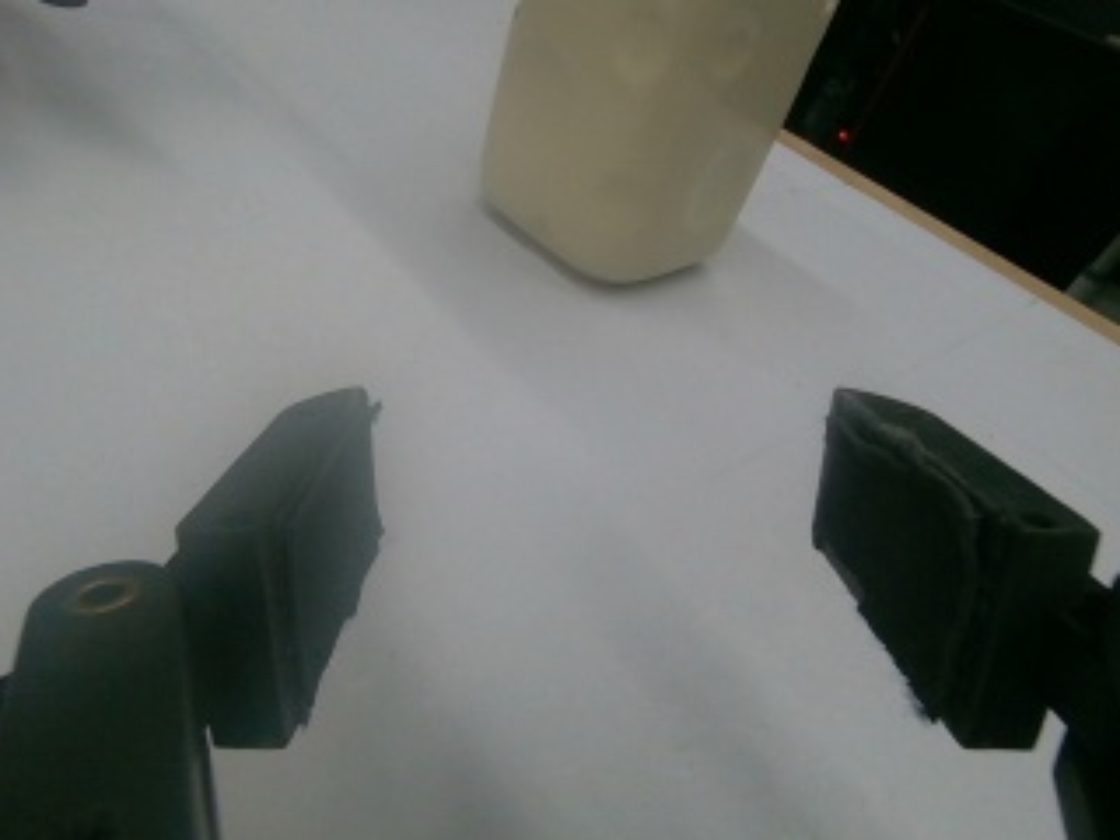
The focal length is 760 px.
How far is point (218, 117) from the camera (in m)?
0.291
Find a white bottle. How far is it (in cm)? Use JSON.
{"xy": [649, 85], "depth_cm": 21.8}
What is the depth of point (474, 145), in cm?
33.7
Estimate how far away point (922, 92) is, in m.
1.662
